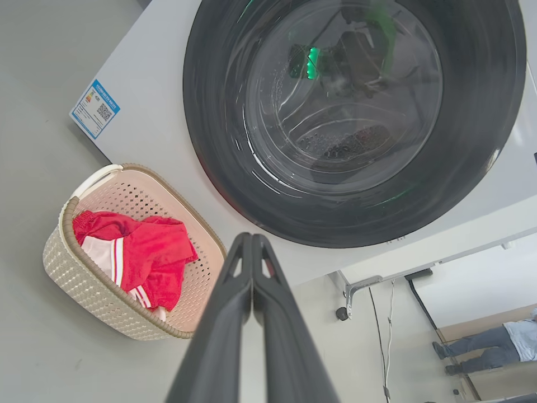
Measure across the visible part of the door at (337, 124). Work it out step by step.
Real size ~ 48.5 cm
Opposite edges: (187, 124), (513, 124)
Apparent size = 513 - 187 = 326 px
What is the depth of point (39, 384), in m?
0.33
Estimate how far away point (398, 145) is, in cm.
45.4
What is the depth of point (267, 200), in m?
0.51
